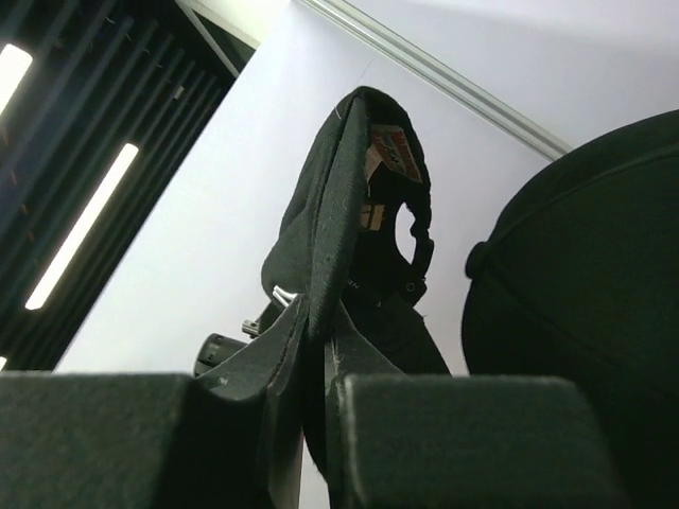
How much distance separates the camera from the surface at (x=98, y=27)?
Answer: 1.79 m
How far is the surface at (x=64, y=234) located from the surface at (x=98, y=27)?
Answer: 1.19 m
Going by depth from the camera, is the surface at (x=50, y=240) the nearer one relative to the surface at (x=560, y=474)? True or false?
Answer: False
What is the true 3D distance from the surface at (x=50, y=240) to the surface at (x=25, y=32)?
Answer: 1.13 m
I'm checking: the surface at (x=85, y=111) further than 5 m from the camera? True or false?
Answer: False
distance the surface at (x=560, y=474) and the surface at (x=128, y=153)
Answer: 2.81 m
